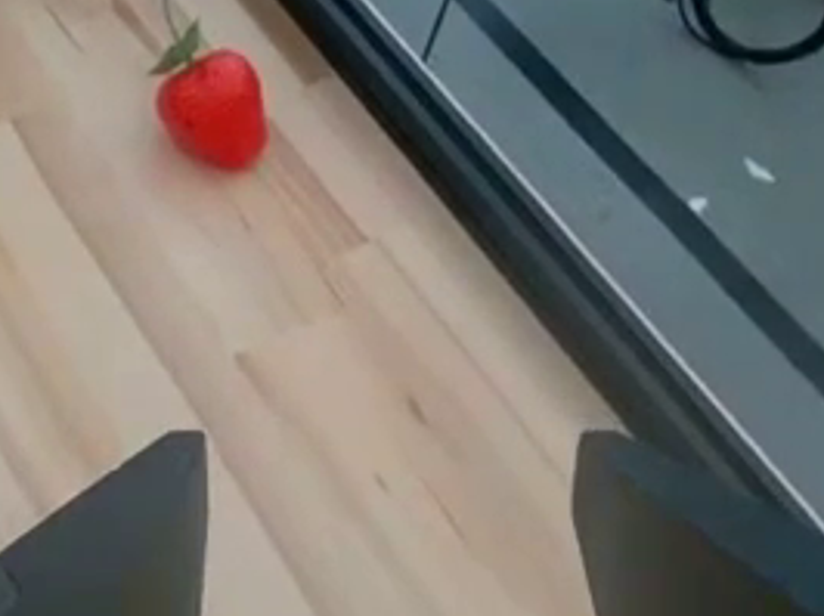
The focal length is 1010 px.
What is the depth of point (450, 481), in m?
0.324
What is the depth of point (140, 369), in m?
0.323
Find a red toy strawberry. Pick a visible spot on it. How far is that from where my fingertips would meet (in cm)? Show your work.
Where the fingertips would meet: at (407, 460), depth ≈ 10.9 cm
Red toy strawberry: at (212, 94), depth ≈ 35.7 cm
Forward = object depth − fingertip depth = 35.7 − 10.9 = 24.8 cm
Right of the fingertips ≈ -4.5 cm
Down from the fingertips ≈ -8.8 cm
Straight-line distance = √(forward² + right² + down²) = √(24.8² + (-4.5)² + (-8.8)²) = 26.7 cm
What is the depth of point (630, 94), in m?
1.827
